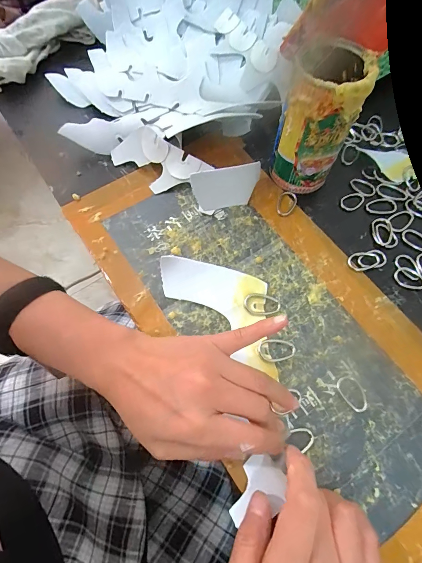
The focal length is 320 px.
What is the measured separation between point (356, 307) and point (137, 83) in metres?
0.37

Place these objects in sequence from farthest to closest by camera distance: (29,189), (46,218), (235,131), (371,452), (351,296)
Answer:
(29,189) → (46,218) → (235,131) → (351,296) → (371,452)

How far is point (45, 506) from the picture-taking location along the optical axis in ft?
0.95

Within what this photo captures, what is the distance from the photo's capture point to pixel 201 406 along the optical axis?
0.21m

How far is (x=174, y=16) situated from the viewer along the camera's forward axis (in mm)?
423

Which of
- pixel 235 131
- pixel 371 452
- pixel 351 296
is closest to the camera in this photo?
pixel 371 452

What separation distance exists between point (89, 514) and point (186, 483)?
0.406 feet

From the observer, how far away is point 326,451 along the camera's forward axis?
249 mm

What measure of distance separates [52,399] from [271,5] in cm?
53.4

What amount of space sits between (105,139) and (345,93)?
0.26 meters

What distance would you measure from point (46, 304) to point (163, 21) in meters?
0.41

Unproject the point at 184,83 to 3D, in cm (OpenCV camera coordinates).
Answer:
(-3.2, -24.1, 39.0)

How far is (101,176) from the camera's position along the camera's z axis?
1.229 feet

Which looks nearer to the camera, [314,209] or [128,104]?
[314,209]

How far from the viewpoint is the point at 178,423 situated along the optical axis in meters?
0.21

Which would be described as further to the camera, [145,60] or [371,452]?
[145,60]

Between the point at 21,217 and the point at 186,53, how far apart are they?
1108mm

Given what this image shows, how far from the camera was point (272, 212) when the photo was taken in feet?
1.14

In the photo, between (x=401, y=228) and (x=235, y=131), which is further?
(x=235, y=131)

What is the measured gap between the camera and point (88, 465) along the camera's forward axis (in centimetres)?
34.6

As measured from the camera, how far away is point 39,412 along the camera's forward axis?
14.07 inches

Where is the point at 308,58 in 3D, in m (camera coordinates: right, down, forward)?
(0.086, -0.197, 0.284)

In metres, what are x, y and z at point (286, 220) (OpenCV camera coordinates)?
(0.080, -0.065, 0.342)
